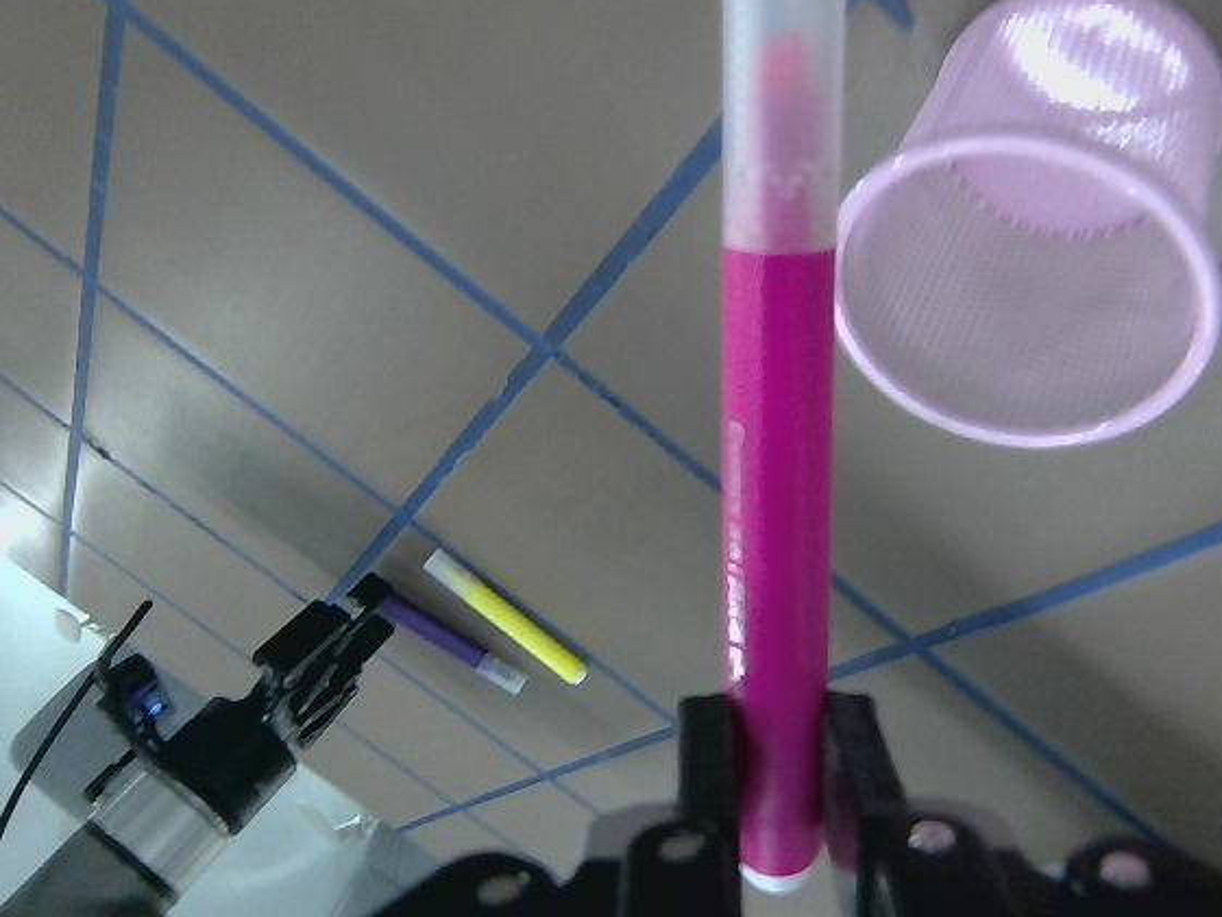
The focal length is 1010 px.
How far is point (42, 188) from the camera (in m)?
0.577
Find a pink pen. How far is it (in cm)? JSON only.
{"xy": [780, 1], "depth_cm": 11.7}
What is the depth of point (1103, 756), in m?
0.513
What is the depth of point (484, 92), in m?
0.391
